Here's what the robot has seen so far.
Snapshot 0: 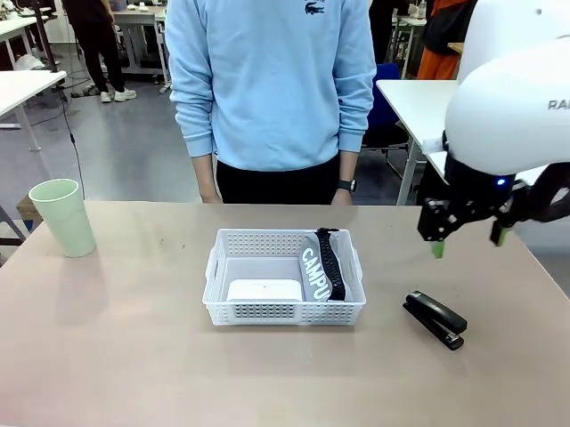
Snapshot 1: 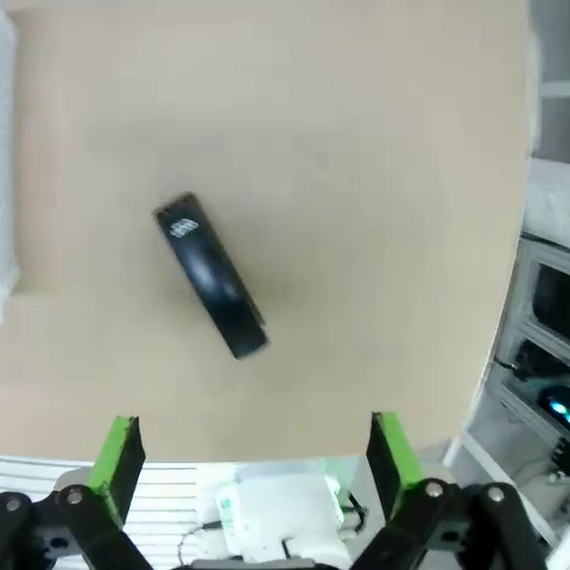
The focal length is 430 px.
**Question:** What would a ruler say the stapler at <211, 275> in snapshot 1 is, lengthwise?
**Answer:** It's about 114 millimetres long.

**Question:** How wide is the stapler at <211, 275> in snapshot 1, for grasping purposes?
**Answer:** My estimate is 30 millimetres.

